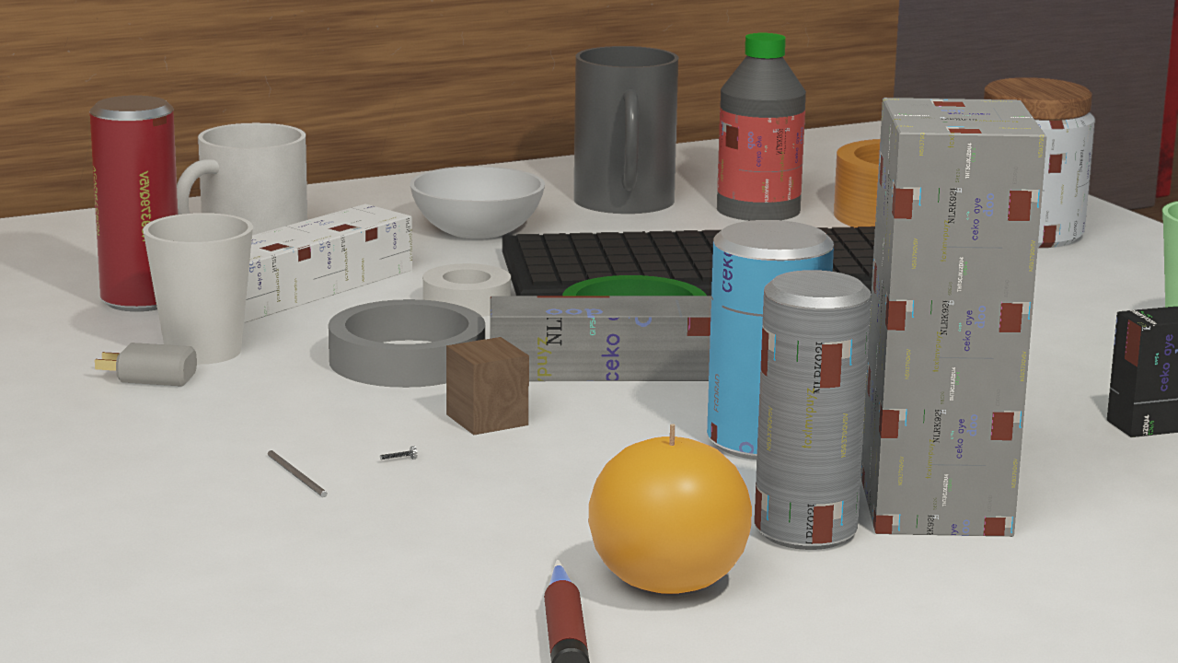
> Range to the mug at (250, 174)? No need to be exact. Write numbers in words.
one hundred sixty centimetres
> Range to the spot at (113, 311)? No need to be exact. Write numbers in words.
one hundred fifty-one centimetres
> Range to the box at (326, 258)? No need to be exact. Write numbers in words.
one hundred fifty-three centimetres
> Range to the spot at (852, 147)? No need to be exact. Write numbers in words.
one hundred seventy-five centimetres
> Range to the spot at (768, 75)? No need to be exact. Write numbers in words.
one hundred seventy-one centimetres
